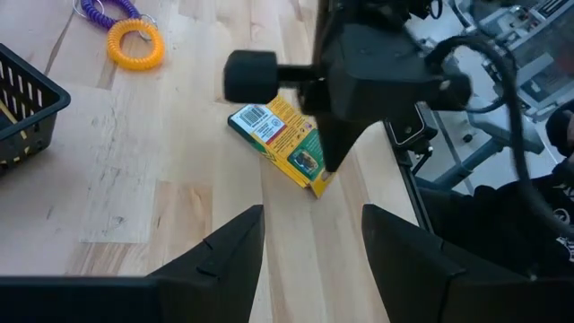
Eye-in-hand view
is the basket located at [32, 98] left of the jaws yep
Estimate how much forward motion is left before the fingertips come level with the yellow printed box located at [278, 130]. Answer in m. approx. 0.194 m
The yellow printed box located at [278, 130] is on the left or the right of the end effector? left
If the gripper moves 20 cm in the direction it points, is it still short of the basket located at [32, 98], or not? nope
